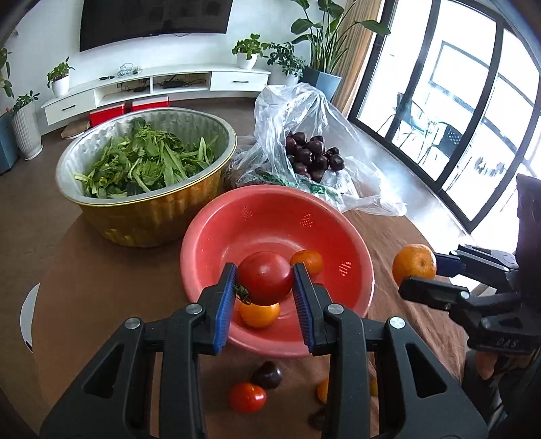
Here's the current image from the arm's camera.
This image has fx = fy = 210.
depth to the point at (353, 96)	199.6 cm
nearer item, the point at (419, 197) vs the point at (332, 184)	the point at (332, 184)
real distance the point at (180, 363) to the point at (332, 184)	31.9 cm
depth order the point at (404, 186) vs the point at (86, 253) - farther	the point at (404, 186)
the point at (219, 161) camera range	20.5 cm
